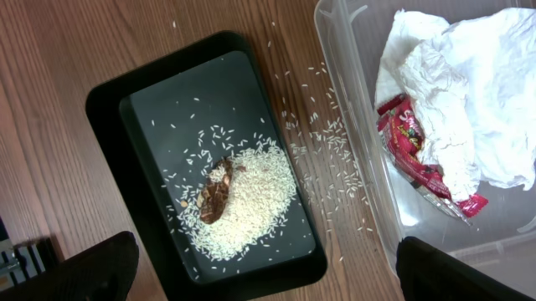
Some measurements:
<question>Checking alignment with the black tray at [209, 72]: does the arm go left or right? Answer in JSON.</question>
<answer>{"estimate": "left"}</answer>
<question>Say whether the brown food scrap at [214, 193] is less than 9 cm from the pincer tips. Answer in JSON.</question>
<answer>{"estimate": false}</answer>
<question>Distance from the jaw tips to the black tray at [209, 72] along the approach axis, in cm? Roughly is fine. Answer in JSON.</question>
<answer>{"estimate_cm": 23}</answer>
